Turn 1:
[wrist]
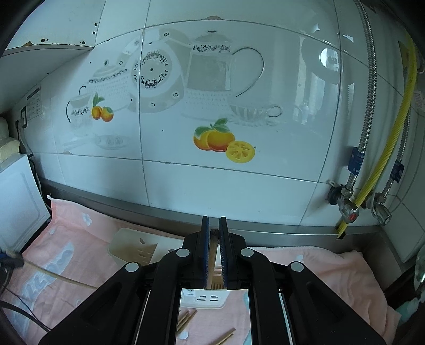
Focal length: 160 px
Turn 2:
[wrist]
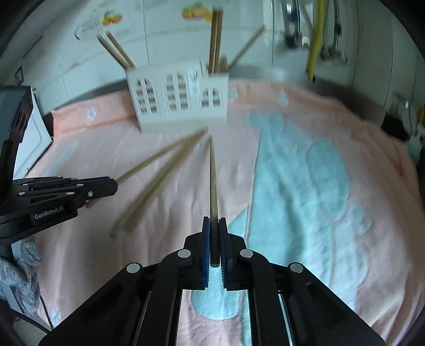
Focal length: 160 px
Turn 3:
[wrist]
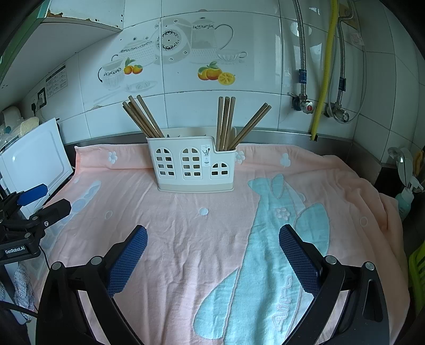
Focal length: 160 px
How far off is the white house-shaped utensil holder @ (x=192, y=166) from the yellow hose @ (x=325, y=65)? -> Roughly 451 mm.
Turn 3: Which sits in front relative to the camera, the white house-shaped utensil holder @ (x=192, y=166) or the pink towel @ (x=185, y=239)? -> The pink towel.
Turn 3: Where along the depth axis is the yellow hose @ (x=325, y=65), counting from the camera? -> Roughly 276 mm.
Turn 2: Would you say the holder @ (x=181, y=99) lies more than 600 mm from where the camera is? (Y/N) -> N.
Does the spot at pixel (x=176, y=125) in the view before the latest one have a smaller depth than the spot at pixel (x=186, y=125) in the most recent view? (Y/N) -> Y.
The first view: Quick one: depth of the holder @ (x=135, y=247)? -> Roughly 237 mm.
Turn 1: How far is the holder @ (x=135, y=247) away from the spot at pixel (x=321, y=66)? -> Roughly 423 mm.
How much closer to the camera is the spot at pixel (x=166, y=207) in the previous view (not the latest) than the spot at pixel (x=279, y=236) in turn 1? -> 112 mm.
